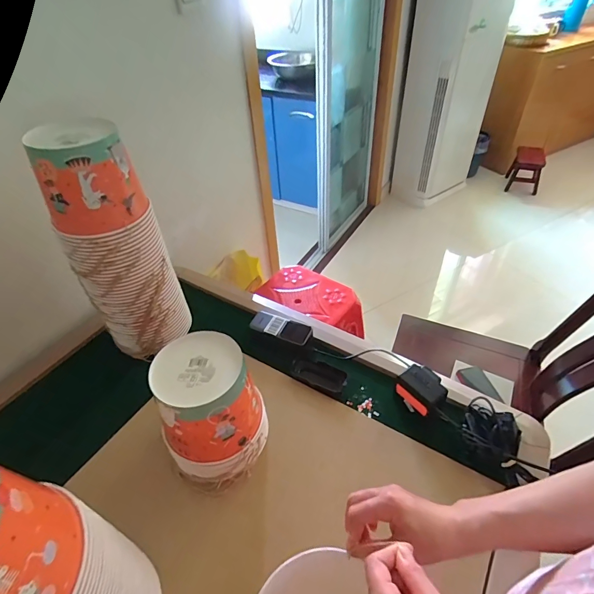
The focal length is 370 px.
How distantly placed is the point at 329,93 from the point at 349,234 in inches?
35.71

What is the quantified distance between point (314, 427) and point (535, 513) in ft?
1.126

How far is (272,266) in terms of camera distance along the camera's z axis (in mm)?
1574

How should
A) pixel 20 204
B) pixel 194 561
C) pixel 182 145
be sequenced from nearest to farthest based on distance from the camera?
pixel 194 561, pixel 20 204, pixel 182 145

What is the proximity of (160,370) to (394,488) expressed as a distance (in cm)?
33.4

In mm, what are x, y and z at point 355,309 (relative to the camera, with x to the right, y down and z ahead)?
(191, 42, 1224)

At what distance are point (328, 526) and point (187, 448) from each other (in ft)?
0.771

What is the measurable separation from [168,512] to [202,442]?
13.0cm

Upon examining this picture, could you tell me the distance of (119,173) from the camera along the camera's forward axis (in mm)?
585

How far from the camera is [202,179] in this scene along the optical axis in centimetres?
133.5

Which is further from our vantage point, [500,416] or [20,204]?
[20,204]

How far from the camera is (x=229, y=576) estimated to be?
50.7cm

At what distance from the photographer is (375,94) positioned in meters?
2.577

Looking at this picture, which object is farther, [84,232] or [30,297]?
[30,297]

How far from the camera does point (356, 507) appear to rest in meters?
0.399

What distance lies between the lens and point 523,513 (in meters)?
0.358

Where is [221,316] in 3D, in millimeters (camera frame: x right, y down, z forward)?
(-174, 46, 860)

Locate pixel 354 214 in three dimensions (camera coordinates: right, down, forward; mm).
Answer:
(385, -551, 2486)

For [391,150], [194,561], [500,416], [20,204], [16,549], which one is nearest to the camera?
[16,549]

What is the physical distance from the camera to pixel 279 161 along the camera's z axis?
8.118 ft

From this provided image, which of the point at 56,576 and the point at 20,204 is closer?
the point at 56,576

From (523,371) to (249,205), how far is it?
109.5cm

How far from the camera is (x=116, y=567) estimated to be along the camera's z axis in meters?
0.400
